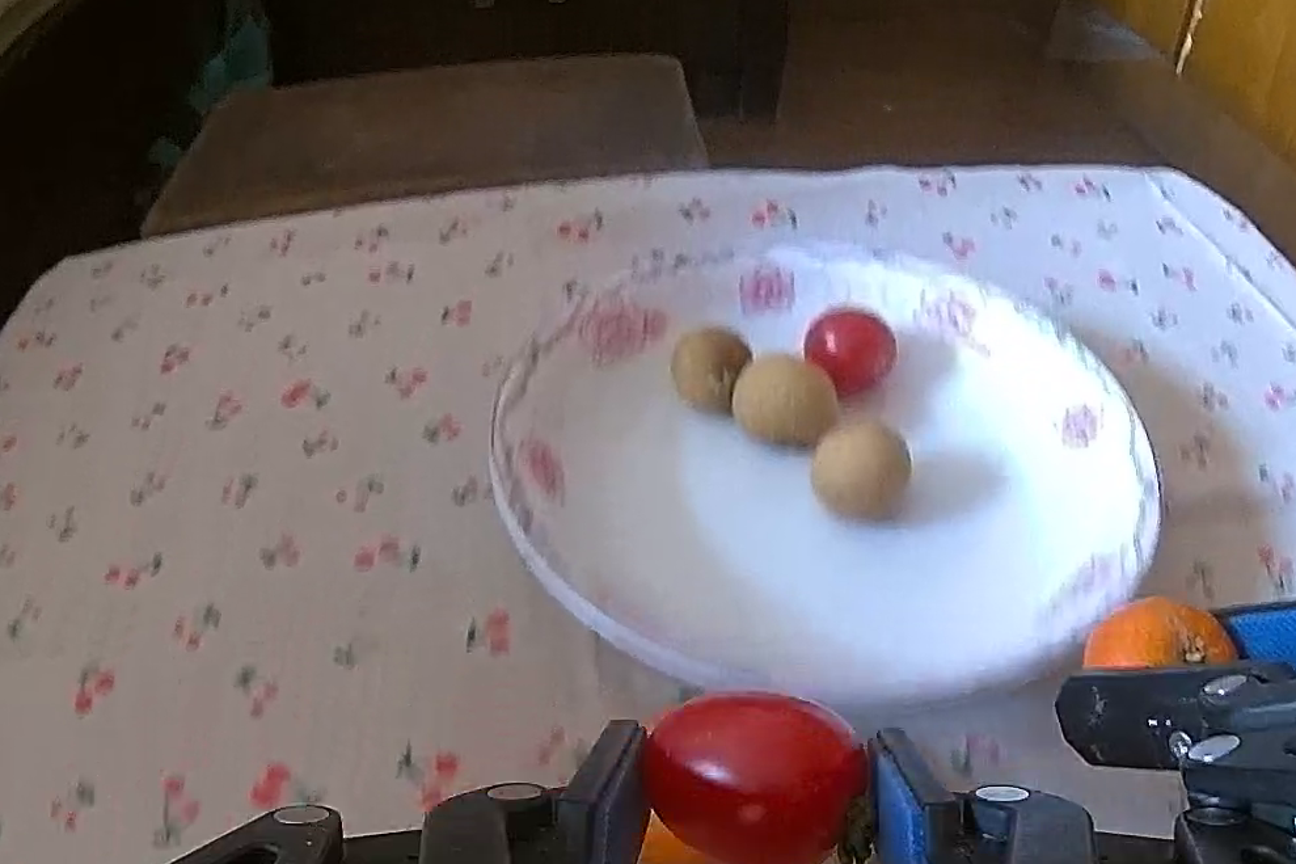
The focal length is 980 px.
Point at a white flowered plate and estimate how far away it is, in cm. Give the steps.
Pixel: (684, 539)
Opposite edges: (493, 424), (1158, 525)
Apparent size = √((1158 − 493)² + (525 − 424)²) = 673 px
Actual size ≈ 17.7 cm
Distance = focal length × actual size ÷ apparent size = 980 × 17.7 ÷ 673 = 25.8 cm
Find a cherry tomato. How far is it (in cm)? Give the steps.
Pixel: (756, 782)
Opposite edges: (657, 722), (844, 826)
Apparent size = √((844 − 657)² + (826 − 722)²) = 214 px
Actual size ≈ 3.2 cm
Distance = focal length × actual size ÷ apparent size = 980 × 3.2 ÷ 214 = 14.7 cm
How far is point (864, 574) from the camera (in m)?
0.26
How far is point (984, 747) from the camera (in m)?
0.23
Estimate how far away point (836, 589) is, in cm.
25.7
